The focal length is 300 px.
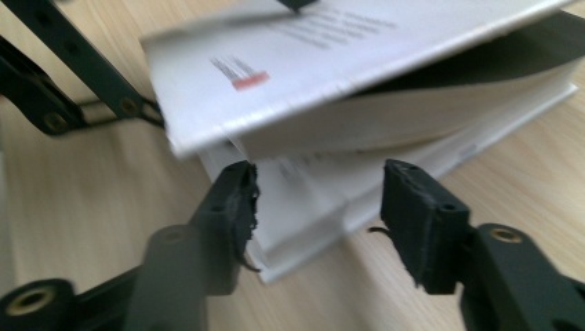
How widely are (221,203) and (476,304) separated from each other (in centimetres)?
6.2

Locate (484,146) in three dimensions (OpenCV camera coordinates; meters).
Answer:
(0.106, -0.011, 0.162)

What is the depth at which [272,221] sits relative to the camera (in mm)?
132

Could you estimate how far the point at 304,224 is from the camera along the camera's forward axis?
130 millimetres

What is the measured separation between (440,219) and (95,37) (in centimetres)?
27.0

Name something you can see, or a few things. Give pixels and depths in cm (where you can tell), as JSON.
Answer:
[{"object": "cover", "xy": [331, 61]}, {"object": "page block", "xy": [331, 228], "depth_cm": 13.4}]

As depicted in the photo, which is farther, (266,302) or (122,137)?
(122,137)

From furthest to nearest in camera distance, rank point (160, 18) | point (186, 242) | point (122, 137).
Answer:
point (160, 18), point (122, 137), point (186, 242)

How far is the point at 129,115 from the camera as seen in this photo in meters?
0.138

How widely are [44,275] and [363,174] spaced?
15.7 cm

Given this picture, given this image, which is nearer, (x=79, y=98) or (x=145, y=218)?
(x=145, y=218)

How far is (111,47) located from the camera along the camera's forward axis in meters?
0.223

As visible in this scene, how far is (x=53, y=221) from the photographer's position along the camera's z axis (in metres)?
0.151

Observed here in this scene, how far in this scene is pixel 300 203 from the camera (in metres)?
0.139

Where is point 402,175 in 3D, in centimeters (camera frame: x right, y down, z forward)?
(3.2, 0.3, 8.6)

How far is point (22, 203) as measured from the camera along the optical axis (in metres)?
0.158

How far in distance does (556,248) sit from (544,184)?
0.110 ft

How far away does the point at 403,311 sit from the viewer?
12.3 cm
